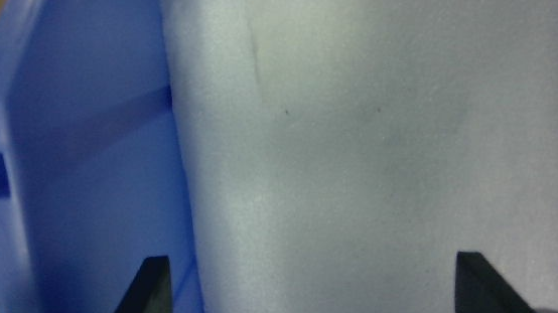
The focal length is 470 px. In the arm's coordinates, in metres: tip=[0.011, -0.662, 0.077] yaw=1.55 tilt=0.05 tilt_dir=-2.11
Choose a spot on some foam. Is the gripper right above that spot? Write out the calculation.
Foam: at (374, 92)
Where the gripper would land: (305, 214)
Gap right in the image ≈ 0.031 m
Gap up in the image ≈ 0.056 m
Image right, in the arm's axes = (cos(yaw), sin(yaw)) = (cos(1.55), sin(1.55)) = (0.021, 1.000)
Image up, in the arm's axes = (-sin(yaw), cos(yaw)) = (-1.000, 0.021)
Move = gap right · image right + gap up · image up = 0.031 · (0.021, 1.000) + 0.056 · (-1.000, 0.021) = (-0.055, 0.032) m
Target = tip + move = (0.011, -0.662) + (-0.055, 0.032) = (-0.044, -0.630) m
Distance to move = √((-0.055)² + 0.032²) = 0.064 m
Lined up (within 0.02 m)? 0.064 ≥ 0.02, so no
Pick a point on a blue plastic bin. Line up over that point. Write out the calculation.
Blue plastic bin: at (66, 129)
Where the gripper would land: (305, 214)
Gap right in the image ≈ -0.068 m
Gap up in the image ≈ 0.053 m
Image right, in the arm's axes = (cos(yaw), sin(yaw)) = (cos(1.55), sin(1.55)) = (0.021, 1.000)
Image up, in the arm's axes = (-sin(yaw), cos(yaw)) = (-1.000, 0.021)
Move = gap right · image right + gap up · image up = -0.068 · (0.021, 1.000) + 0.053 · (-1.000, 0.021) = (-0.054, -0.067) m
Target = tip + move = (0.011, -0.662) + (-0.054, -0.067) = (-0.043, -0.729) m
Distance to move = √((-0.054)² + (-0.067)²) = 0.086 m
Lined up to begin with (within 0.02 m)? 0.086 ≥ 0.02, so no
